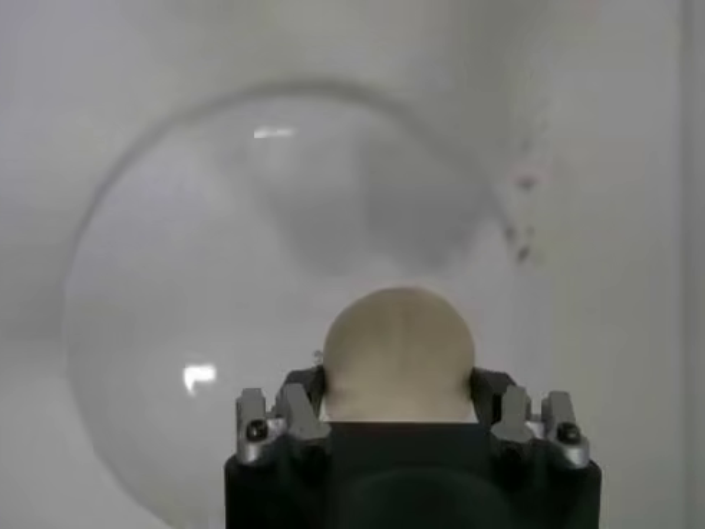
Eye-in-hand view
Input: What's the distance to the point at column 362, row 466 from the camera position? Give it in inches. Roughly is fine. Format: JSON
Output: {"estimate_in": 5}
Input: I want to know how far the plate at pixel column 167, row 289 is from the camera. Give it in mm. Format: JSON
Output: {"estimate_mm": 332}
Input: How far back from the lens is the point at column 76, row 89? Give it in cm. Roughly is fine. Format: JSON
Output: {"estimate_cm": 33}
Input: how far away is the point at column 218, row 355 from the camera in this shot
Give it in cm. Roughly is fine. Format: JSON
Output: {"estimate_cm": 34}
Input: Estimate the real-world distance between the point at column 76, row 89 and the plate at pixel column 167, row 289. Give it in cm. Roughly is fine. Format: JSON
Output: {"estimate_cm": 15}
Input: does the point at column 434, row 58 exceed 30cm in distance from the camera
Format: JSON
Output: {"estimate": true}
